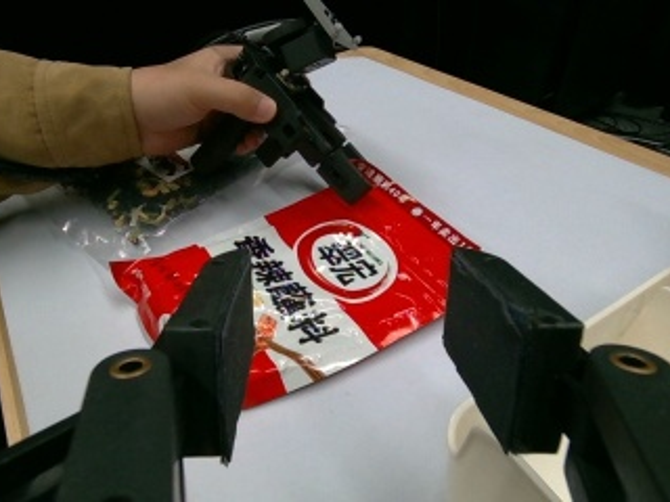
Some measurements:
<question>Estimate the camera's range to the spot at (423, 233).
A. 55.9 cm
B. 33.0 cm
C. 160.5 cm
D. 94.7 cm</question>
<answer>B</answer>
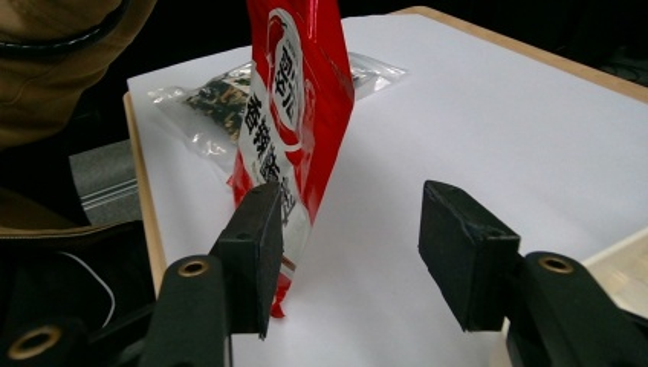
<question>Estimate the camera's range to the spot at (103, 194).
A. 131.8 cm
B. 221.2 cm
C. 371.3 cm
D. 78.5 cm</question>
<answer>A</answer>
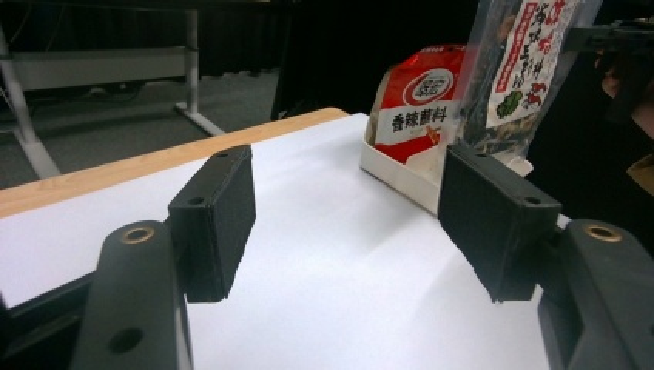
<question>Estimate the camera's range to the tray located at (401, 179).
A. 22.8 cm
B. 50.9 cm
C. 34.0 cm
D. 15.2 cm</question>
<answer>B</answer>
